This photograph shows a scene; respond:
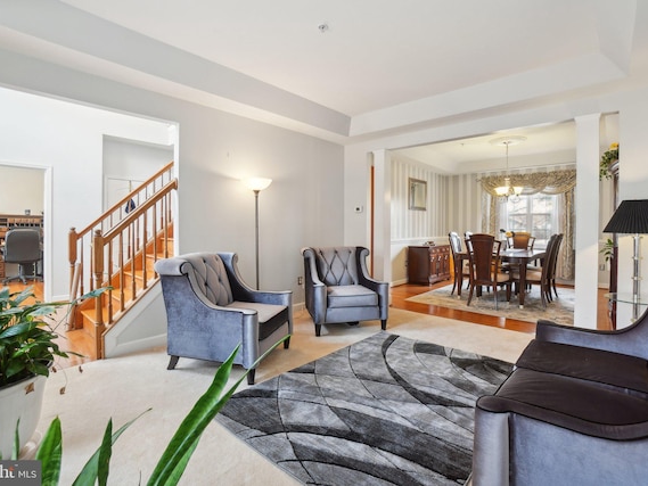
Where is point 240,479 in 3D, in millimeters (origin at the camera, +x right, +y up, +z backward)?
(-380, -1082, -1599)

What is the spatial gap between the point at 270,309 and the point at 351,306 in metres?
1.05

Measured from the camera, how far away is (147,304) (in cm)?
332

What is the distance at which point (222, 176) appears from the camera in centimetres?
386

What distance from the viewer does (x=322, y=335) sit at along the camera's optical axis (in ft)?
12.2

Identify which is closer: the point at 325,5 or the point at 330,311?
the point at 325,5

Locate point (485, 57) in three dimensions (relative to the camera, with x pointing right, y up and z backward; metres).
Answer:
(1.47, 1.68, -3.15)

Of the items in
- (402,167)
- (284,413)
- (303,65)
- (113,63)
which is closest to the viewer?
(284,413)

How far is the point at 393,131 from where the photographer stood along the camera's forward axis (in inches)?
181

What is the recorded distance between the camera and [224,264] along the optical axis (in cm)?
339

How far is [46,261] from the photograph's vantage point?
507cm

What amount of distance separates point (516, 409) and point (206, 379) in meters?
2.18

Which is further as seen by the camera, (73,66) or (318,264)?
(318,264)

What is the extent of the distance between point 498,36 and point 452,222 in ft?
19.9

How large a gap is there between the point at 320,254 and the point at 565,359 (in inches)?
111

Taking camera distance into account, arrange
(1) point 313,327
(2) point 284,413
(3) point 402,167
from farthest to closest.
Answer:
1. (3) point 402,167
2. (1) point 313,327
3. (2) point 284,413

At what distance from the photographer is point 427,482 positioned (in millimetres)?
1577

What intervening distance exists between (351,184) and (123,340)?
359 centimetres

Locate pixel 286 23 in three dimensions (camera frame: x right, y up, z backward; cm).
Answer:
(-28, 167, -265)

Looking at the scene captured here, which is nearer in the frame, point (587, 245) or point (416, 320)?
point (587, 245)

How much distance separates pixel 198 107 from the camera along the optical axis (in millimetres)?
3653

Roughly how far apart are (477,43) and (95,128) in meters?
5.54

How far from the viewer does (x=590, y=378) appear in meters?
1.58
